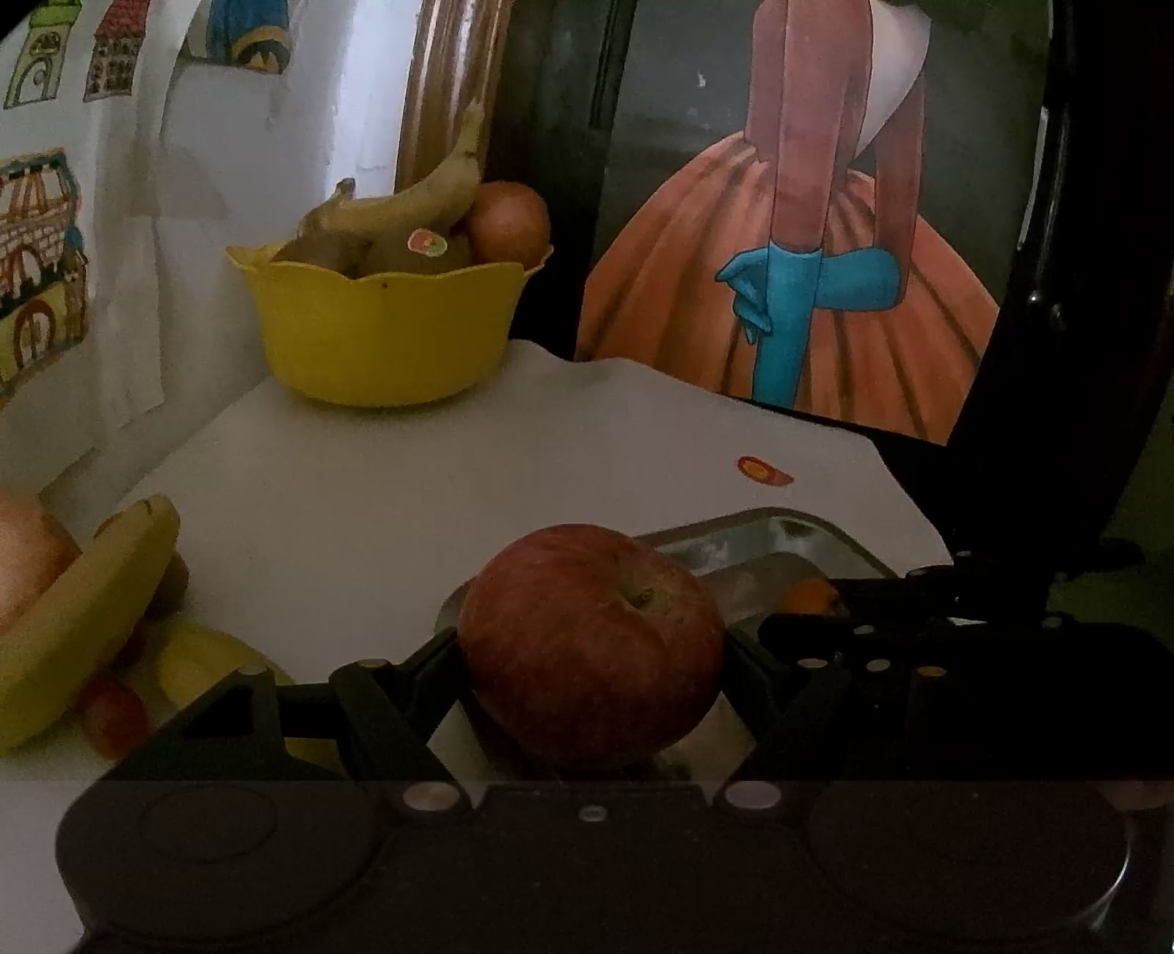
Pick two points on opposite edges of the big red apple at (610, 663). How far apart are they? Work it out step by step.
Real size ~ 6.4 cm
Edges: (496, 555), (684, 734)
Size in the image = sqrt((684 - 496)**2 + (734 - 555)**2) = 260 px
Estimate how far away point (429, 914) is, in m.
0.04
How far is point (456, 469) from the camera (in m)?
0.29
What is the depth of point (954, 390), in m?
0.69
